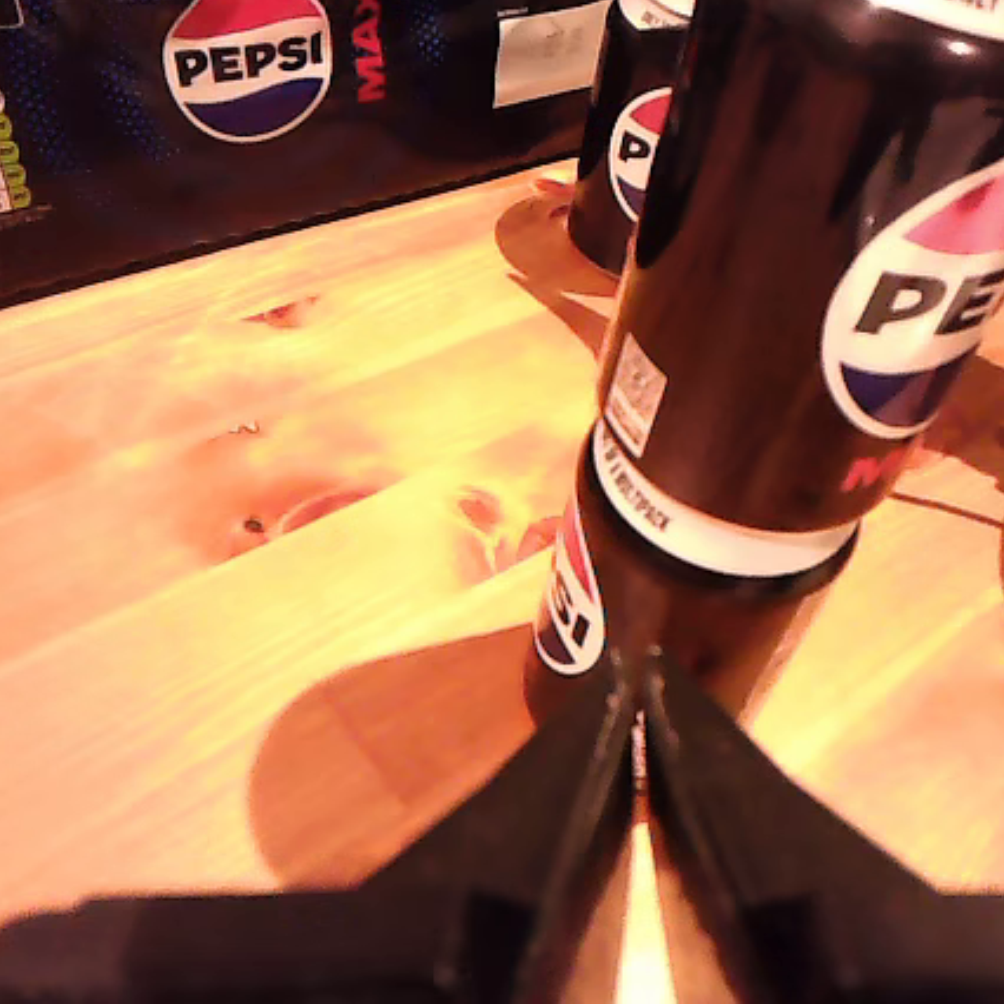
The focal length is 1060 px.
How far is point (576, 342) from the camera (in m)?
0.41
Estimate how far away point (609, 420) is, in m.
0.21
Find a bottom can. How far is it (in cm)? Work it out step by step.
Location: (623, 597)
Endpoints: (554, 564), (785, 659)
Size in pixels = √((785 − 554)² + (659 − 564)²) = 250 px
Physical size ≈ 5.8 cm
Depth = focal length × physical size ÷ size in pixels = 1060 × 5.8 ÷ 250 = 24.6 cm
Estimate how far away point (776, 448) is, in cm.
18.4
